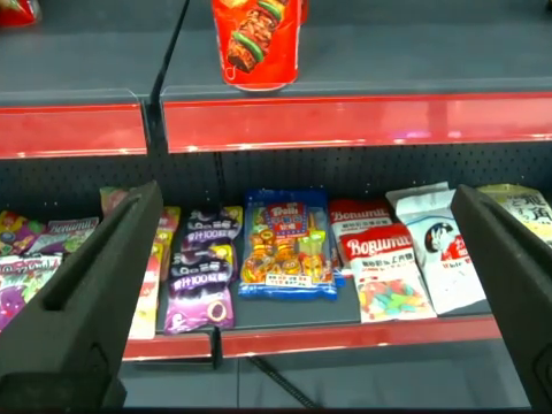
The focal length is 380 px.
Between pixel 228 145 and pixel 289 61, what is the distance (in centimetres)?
8.1

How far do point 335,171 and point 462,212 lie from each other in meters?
0.645

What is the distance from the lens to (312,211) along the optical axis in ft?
2.380

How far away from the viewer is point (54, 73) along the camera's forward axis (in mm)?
339

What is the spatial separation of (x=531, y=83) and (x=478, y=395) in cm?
86.1

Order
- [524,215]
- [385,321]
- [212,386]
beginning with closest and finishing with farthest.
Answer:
1. [385,321]
2. [524,215]
3. [212,386]

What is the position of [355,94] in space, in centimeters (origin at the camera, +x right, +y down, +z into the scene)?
(6.3, -8.8, 30.1)

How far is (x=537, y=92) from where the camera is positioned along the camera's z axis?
30.4 cm

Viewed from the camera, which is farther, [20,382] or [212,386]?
[212,386]

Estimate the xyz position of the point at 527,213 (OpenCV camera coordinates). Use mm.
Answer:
(498, 13, 745)

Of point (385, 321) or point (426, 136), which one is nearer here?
point (426, 136)

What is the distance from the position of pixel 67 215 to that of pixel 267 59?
668 mm

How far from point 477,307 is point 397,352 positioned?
0.400m

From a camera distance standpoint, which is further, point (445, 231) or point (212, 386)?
point (212, 386)

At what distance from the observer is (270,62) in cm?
29.2

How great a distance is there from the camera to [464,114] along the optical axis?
30.7 cm

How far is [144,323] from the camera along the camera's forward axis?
60.2 cm

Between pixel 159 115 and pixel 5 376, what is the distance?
0.276m

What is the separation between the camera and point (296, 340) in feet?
1.988

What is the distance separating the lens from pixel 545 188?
0.829 metres

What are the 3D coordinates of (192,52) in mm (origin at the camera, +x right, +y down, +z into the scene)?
(-78, -146, 364)

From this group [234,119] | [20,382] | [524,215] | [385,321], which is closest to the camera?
[20,382]

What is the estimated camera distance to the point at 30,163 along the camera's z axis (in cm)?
71.5
